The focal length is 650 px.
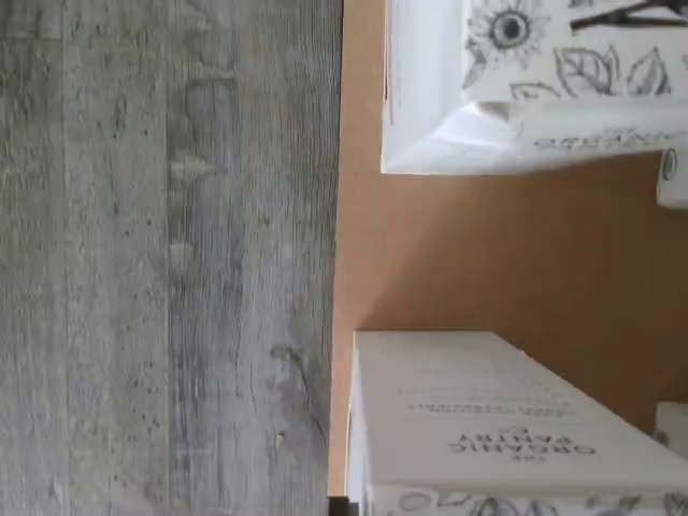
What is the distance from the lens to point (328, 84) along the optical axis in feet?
1.176

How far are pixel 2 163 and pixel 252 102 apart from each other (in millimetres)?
138

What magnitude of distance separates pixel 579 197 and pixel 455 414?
0.553ft

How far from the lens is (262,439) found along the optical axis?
0.373 meters

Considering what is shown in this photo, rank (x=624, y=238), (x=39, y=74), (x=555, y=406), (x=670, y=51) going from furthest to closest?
(x=39, y=74), (x=624, y=238), (x=555, y=406), (x=670, y=51)

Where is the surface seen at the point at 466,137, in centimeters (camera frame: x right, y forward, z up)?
(2.4, 14.1, 2.9)

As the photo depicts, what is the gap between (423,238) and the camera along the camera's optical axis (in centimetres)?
29.6

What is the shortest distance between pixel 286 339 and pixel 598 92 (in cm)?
28.0

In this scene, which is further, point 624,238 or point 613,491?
point 624,238

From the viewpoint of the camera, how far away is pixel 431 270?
297 millimetres

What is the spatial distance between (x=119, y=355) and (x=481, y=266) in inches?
8.13

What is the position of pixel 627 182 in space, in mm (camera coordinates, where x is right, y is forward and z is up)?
(123, 293, 39)

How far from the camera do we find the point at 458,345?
0.856 feet

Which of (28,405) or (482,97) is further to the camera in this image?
(28,405)

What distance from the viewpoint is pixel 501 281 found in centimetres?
29.7

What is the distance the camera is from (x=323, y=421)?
37.5 centimetres

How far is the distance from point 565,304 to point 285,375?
0.161 metres

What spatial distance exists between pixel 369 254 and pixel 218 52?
148mm

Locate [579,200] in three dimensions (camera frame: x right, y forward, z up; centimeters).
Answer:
(10.2, 29.4, 3.1)

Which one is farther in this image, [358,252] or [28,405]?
[28,405]

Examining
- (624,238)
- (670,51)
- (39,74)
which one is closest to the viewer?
(670,51)

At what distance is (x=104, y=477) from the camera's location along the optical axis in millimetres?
370

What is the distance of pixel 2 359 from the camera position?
0.361 metres
